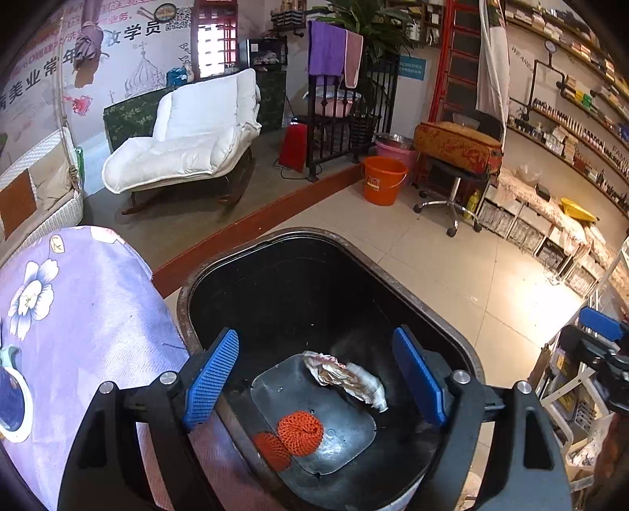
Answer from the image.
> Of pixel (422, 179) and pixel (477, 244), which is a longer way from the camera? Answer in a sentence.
Pixel (422, 179) is deeper.
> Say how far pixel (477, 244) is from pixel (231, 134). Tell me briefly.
approx 149.3 cm
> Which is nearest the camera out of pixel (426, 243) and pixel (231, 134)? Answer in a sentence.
Pixel (231, 134) is closer to the camera.
